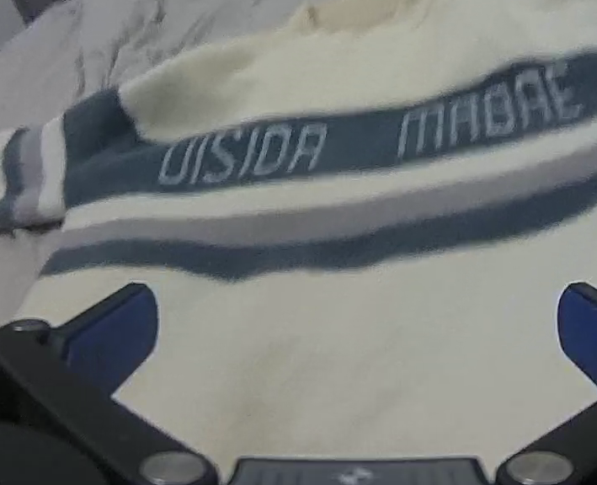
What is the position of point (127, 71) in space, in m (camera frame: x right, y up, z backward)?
(-0.208, 0.199, -0.712)

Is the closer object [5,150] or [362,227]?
[362,227]

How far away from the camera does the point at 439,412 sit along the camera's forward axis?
0.270m

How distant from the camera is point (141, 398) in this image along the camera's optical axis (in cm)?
33.7

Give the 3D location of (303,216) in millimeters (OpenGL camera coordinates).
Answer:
(3, 17, -415)

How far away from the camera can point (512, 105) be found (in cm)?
41.8

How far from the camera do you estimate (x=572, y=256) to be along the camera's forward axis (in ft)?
0.977

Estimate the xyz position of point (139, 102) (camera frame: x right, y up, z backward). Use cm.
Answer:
(-14.3, 12.1, -53.6)

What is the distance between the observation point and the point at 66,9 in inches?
44.56

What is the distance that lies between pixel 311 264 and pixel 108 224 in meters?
0.174

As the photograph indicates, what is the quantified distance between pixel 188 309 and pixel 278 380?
89mm

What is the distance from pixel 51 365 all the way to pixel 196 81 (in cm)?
49.0

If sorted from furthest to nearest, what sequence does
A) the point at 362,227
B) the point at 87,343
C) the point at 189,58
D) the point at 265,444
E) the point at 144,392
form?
the point at 189,58 → the point at 362,227 → the point at 144,392 → the point at 265,444 → the point at 87,343

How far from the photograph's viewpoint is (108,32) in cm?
79.7

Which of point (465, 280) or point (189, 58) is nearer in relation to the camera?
point (465, 280)

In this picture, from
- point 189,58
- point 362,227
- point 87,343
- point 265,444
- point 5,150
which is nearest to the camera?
point 87,343

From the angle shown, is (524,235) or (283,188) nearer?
(524,235)

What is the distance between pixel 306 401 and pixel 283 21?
530 mm

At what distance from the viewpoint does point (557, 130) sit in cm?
37.9

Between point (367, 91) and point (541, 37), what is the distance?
0.492ft

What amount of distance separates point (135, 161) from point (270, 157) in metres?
0.120

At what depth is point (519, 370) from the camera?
26.7 centimetres

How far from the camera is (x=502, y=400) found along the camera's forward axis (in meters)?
0.261
